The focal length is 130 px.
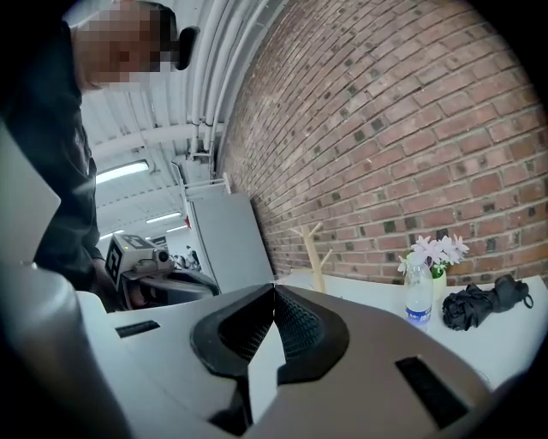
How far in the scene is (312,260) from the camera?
1.095ft

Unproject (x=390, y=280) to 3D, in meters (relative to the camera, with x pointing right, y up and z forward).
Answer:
(0.473, -0.241, 0.400)

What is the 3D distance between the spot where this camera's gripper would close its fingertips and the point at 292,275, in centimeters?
83.6

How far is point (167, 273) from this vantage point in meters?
0.157

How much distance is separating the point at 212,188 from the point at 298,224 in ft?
4.640

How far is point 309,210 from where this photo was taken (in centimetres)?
70.6

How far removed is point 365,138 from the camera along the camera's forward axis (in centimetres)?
36.9

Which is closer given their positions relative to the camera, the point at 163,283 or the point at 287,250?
the point at 163,283

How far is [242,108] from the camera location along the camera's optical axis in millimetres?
1026

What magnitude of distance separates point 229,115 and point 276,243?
65.45 inches

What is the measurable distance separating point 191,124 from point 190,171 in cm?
98.4

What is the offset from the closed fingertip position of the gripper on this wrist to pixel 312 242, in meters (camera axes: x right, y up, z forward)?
(0.105, 0.000, 0.225)

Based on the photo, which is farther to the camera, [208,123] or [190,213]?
[208,123]

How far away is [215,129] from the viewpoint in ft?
4.454

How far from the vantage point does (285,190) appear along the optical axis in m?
0.839

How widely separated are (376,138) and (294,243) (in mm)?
739

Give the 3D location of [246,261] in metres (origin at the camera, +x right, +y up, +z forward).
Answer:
(-0.246, -0.335, 1.073)

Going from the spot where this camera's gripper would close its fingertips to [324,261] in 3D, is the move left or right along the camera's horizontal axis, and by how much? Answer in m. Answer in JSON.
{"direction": "right", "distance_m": 0.146}

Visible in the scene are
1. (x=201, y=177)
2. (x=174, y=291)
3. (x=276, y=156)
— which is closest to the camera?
(x=174, y=291)

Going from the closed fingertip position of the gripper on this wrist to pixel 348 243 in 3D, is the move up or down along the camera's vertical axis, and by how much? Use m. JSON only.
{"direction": "down", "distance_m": 0.048}

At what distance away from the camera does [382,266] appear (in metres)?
0.426

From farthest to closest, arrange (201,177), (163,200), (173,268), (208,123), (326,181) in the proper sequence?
(163,200), (201,177), (208,123), (326,181), (173,268)

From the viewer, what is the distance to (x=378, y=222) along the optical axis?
0.414 metres

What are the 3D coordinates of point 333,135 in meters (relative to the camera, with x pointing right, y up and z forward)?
(0.251, 0.369, 0.467)

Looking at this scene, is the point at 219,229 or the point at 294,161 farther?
the point at 219,229

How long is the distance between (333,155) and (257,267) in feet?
3.309

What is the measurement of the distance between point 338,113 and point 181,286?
0.707 m
